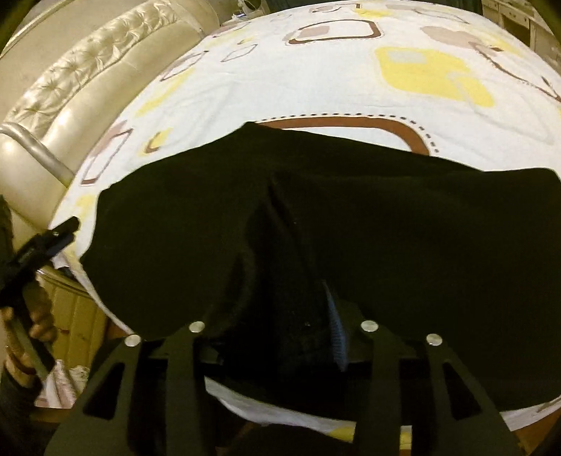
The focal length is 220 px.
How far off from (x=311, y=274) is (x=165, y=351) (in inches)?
3.66

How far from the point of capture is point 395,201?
0.14m

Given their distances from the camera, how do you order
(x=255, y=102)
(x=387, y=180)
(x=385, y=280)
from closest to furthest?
1. (x=385, y=280)
2. (x=387, y=180)
3. (x=255, y=102)

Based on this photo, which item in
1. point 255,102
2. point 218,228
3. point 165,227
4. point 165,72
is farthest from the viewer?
point 165,72

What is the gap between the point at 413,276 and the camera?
0.12 m

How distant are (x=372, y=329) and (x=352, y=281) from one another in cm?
5.7

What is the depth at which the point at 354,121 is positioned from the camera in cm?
21.7

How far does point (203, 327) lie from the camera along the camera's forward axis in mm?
78

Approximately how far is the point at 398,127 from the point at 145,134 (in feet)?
1.79

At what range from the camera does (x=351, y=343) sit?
0.217 feet

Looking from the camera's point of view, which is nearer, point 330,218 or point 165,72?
point 330,218

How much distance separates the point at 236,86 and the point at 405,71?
1.026 feet

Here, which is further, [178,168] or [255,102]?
[255,102]

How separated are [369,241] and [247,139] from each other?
0.543 feet

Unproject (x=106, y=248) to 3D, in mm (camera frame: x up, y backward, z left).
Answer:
(-28, -244, 248)

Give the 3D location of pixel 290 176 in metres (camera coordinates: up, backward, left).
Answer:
(0.041, -0.174, -0.008)

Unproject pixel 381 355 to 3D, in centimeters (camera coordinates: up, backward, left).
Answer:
(-4.0, -5.6, -3.2)

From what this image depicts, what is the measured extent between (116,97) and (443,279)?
50.25 inches

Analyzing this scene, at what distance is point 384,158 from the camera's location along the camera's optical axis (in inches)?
6.33

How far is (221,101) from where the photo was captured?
1.166 feet

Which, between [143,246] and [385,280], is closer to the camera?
[385,280]

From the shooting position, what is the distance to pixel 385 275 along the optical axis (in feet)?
0.40

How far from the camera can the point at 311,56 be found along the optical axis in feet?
1.11
